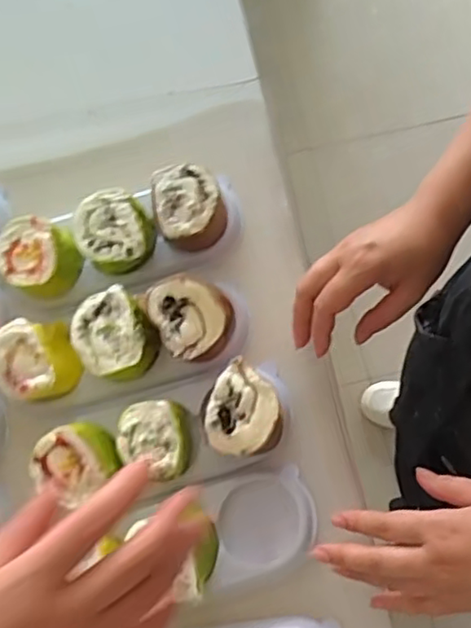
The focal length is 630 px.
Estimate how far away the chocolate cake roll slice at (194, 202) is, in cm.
52.7
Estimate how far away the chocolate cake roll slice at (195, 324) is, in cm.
50.1
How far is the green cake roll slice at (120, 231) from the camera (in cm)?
52.6
